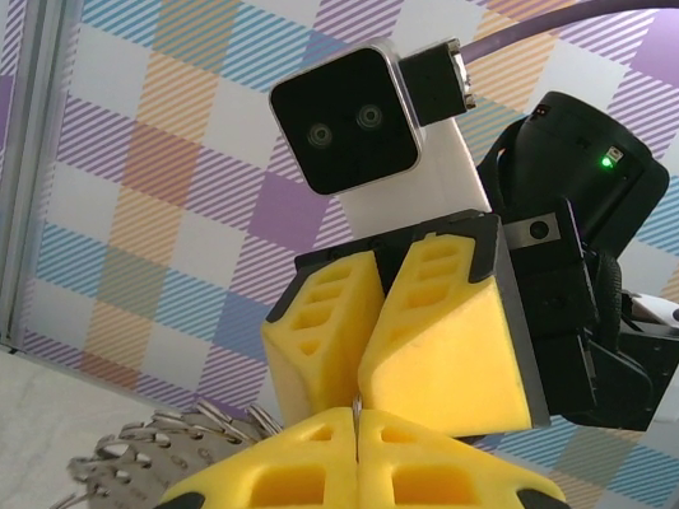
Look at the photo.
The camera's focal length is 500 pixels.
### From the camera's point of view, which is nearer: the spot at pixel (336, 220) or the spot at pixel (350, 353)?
the spot at pixel (350, 353)

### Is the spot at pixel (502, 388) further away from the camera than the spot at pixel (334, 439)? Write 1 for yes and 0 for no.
1

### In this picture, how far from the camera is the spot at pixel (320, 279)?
0.146 meters

